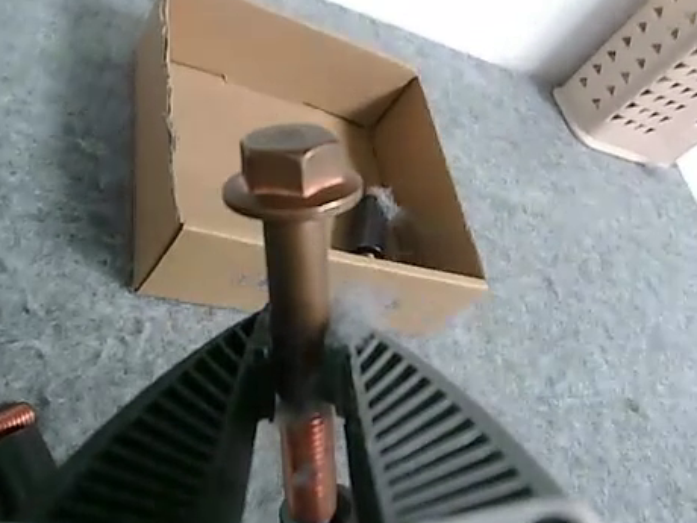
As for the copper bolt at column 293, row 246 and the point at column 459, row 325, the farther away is the point at column 459, row 325.
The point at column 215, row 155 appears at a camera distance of 342mm.
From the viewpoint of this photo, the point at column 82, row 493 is 87mm away.
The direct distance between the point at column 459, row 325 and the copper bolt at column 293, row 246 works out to 278mm.
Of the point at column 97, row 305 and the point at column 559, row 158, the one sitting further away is the point at column 559, row 158.
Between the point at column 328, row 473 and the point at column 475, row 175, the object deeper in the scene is the point at column 475, row 175.
